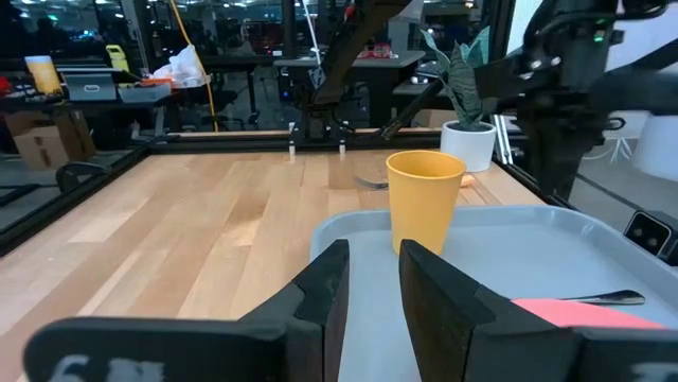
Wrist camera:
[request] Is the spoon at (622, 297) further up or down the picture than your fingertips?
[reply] down
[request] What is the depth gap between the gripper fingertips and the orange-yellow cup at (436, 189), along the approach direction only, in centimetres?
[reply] 22.5cm
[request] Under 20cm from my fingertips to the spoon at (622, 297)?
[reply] no
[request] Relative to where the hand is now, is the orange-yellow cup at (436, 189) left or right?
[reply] right
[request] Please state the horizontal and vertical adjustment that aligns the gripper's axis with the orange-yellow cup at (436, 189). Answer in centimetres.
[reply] 8.3cm to the right, 5.6cm down
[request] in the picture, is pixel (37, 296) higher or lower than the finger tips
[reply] lower
